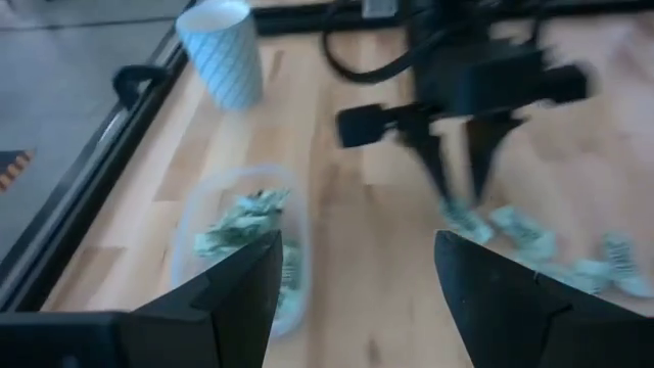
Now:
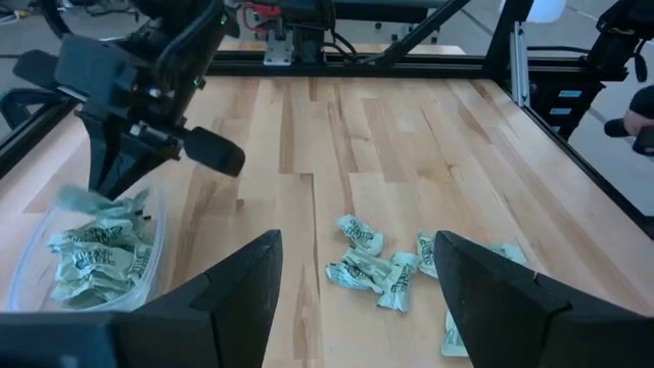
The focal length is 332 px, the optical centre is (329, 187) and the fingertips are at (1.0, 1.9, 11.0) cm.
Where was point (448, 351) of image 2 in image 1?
out of view
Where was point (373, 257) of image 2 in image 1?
[545, 262]
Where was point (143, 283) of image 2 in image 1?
[298, 293]
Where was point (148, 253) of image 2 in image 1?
[294, 258]
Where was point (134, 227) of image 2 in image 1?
[272, 225]
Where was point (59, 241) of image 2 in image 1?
[204, 245]
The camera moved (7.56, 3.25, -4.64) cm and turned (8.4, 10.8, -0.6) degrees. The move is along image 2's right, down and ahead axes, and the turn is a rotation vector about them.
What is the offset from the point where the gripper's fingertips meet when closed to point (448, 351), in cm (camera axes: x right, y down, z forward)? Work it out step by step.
Same point in image 1: out of view, so can't triangulate
Depth ≈ 25.3 cm
Right of the camera ≈ 9.2 cm
Down from the camera ≈ 12.6 cm
Offset = (right, down, depth) - fingertips = (9.2, 12.6, 25.3) - (1.0, 1.9, 11.0) = (8.2, 10.7, 14.3) cm
If I closed now, would that point be between the fingertips? no
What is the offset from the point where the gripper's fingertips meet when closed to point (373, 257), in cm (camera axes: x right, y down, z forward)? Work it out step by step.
Same point in image 1: (545, 262)
Lens distortion: small
Corrected for the turn = (545, 262) rotated by (-8.4, -10.8, 0.6) degrees = (471, 307)
Disparity in x = 471 - 373 = 98 px
Pixels from centre = 471 - 329 = 142 px
Depth = (focal length · move right - pixels from centre · move ahead) / disparity = (332 · 7.56 - 142 · (-4.64)) / 98 = (2509.92 - (-658.88)) / 98 = 3168.8 / 98 = 32.3 cm
Right of the camera = (x - centre x) · depth / focal length = (373 - 329) · 32.3 / 332 = 4.3 cm
Down from the camera = (y - centre y) · depth / focal length = (257 - 187) · 32.3 / 332 = 6.8 cm
Offset = (right, down, depth) - fingertips = (4.3, 6.8, 32.3) - (1.0, 1.9, 11.0) = (3.3, 4.9, 21.3) cm
If I closed now, would that point be between the fingertips? no
